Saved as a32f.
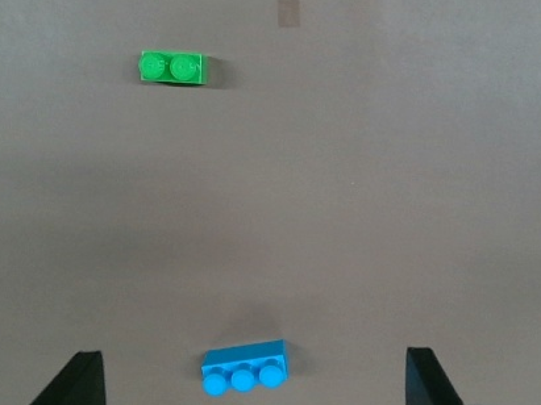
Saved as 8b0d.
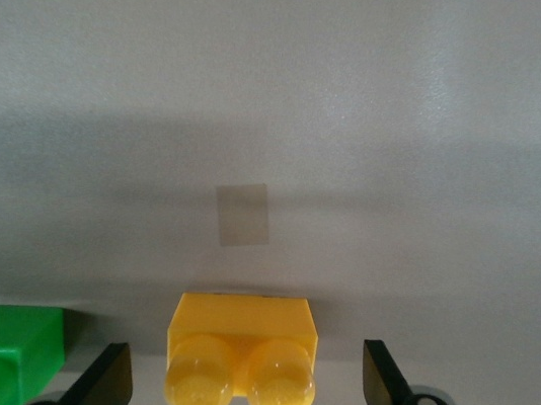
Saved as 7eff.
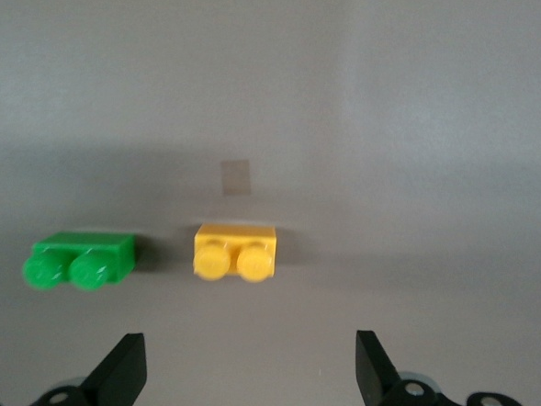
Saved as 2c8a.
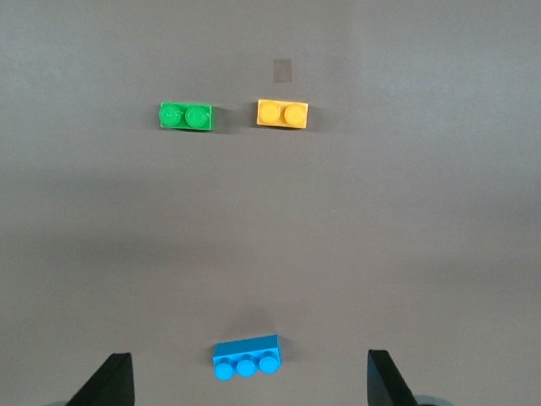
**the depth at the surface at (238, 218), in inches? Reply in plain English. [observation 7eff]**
The range from the camera to the surface at (238, 218) is 12.2 in.

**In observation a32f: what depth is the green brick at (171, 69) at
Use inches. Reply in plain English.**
The depth of the green brick at (171, 69) is 20.2 in.

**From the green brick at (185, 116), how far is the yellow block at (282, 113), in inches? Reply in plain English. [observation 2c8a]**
Measured point to point, the green brick at (185, 116) and the yellow block at (282, 113) are 4.7 in apart.

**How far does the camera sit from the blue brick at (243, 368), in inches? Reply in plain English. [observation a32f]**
In camera coordinates, the blue brick at (243, 368) has a depth of 23.5 in.

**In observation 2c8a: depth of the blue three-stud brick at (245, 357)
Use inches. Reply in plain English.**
Looking through the camera, the blue three-stud brick at (245, 357) is about 22.3 in away.

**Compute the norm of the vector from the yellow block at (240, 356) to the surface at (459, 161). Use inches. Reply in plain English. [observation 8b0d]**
From the yellow block at (240, 356) to the surface at (459, 161) it is 5.4 in.

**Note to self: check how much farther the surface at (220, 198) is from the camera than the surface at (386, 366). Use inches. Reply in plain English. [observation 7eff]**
Subtracting the depth of the surface at (386, 366) from that of the surface at (220, 198) gives 7.4 in.

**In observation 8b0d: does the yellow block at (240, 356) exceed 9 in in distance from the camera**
no

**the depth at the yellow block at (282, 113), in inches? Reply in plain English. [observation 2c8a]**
The range from the camera to the yellow block at (282, 113) is 19.5 in.

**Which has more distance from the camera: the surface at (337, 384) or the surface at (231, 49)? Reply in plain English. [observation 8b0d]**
Comparing the surface at (337, 384) and the surface at (231, 49), the more distant object is the surface at (337, 384).

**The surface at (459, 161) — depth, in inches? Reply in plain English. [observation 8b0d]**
Judging by eye, the surface at (459, 161) is 7.4 in from the camera.

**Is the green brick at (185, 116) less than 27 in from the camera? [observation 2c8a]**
yes

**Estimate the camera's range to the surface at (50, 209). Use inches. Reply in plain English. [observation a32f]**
The photo places the surface at (50, 209) at a depth of 23.7 in.

